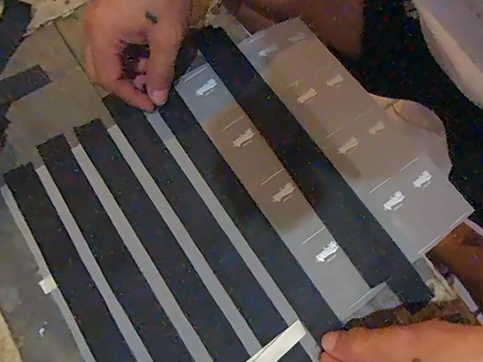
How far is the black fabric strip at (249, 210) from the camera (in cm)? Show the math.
Edges: (168, 103), (326, 331)
True size ≈ 23.9 cm
Size in the image = √((326 − 168)² + (331 − 103)²) = 277 px
Focal length ≈ 380 px
Distance = focal length × true size ÷ size in the image = 380 × 23.9 ÷ 277 = 32.8 cm
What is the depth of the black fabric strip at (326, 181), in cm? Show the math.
Edges: (204, 27), (408, 300)
True size ≈ 30.5 cm
Size in the image = √((408 − 204)² + (300 − 27)²) = 341 px
Distance = focal length × true size ÷ size in the image = 380 × 30.5 ÷ 341 = 34.0 cm
